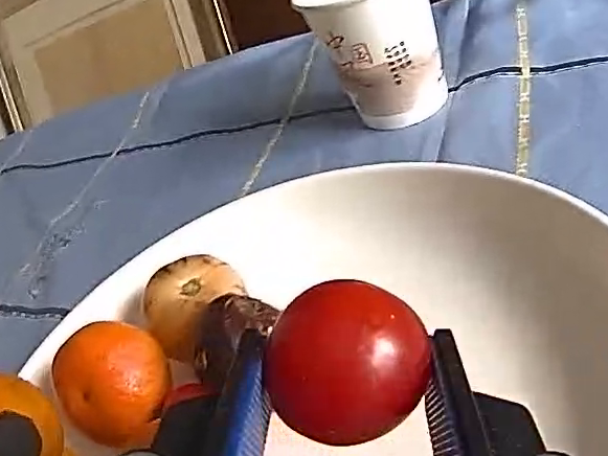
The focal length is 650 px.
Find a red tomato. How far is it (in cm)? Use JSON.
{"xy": [347, 358], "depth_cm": 10.8}
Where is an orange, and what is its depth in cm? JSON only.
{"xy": [110, 371], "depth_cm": 20.7}
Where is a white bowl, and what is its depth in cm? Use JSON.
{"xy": [563, 315], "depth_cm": 20.0}
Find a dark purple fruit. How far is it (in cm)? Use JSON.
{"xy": [231, 311], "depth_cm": 21.1}
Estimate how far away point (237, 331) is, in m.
0.203
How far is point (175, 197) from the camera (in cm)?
38.8
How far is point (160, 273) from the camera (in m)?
0.250
